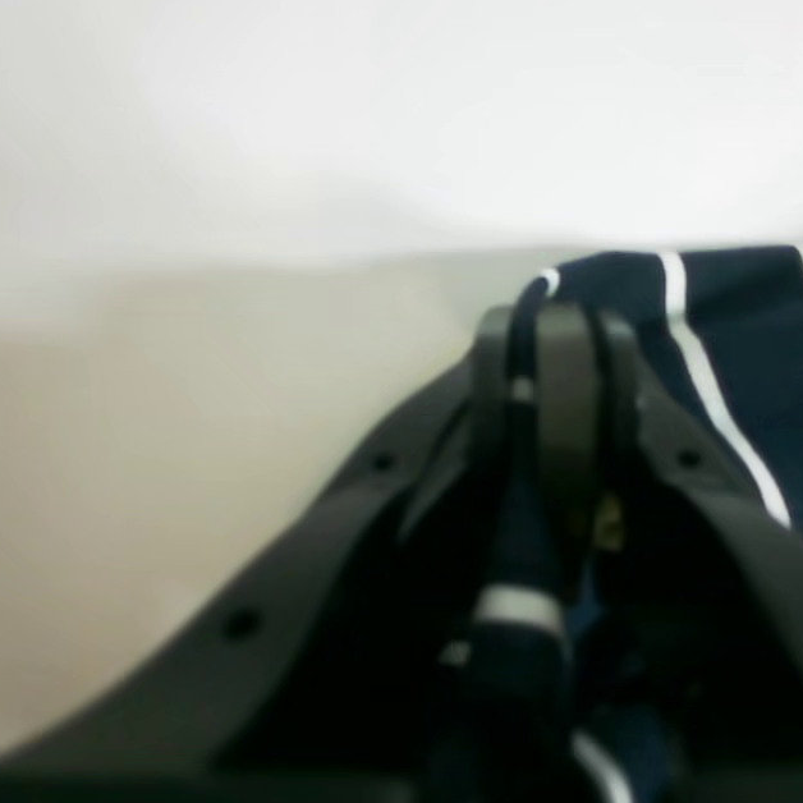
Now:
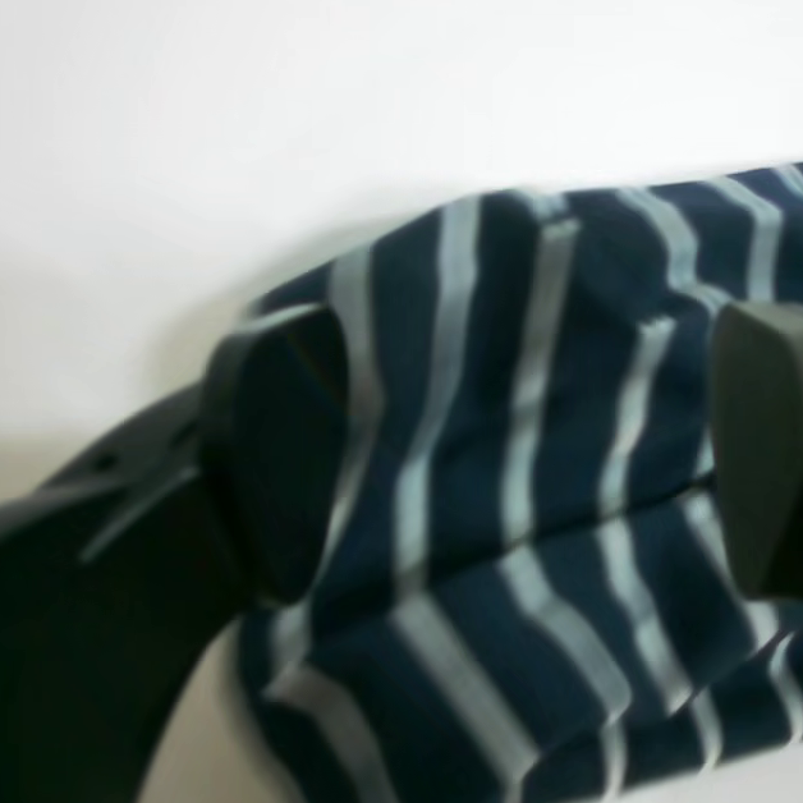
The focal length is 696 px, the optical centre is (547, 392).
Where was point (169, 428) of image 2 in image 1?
on the gripper
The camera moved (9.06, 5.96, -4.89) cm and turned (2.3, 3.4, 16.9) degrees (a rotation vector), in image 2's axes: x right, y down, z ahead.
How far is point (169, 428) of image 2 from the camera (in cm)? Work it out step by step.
In image 1: it moves with the camera, so can't triangulate
Depth by eye ≈ 8.3 cm
